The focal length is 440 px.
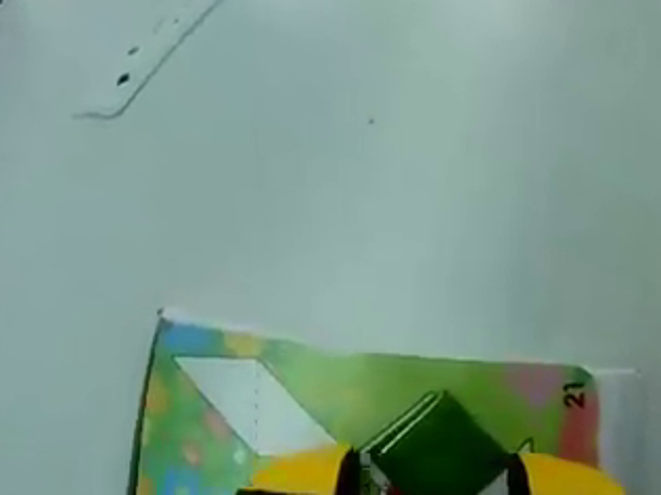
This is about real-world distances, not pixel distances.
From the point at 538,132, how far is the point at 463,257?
0.275 ft

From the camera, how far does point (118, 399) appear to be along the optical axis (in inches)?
7.01

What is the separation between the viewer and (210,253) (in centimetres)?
20.2

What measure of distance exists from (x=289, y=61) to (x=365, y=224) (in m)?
0.129

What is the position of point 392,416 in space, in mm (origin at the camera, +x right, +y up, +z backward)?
(17, -51, -126)

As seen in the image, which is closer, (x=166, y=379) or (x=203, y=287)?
(x=166, y=379)

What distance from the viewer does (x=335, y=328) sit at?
0.175m

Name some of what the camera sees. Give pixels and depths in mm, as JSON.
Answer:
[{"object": "round white table", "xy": [406, 138], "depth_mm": 212}, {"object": "long pale strip", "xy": [191, 24], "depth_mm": 303}, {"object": "green pattern sheet", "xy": [262, 397], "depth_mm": 138}]

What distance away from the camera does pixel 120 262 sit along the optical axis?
0.211 metres

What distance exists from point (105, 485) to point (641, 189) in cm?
29.2

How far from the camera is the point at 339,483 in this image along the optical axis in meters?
0.092

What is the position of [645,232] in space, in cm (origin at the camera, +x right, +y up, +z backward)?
(14.4, 0.8, -16.7)

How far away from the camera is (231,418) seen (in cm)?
13.8

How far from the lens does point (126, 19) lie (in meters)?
0.335

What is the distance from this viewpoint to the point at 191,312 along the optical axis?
7.50 inches

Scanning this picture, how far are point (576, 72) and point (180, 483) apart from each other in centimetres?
28.7

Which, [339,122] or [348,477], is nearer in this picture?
[348,477]

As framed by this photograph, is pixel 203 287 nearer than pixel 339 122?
Yes
